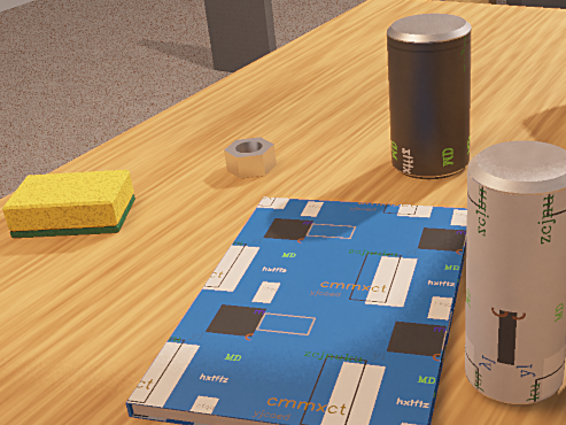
(1) What distance separates the spot at <114, 215> from the camera in cm?
Solution: about 62.9 centimeters
(2) what is distance of the nut at <250, 157> to the camera
Report lengths in cm.
Solution: about 69.2 centimeters
(3) How far does the can at <429, 94> lie from the point of view of this shot in cm?
Solution: about 62.4 centimeters
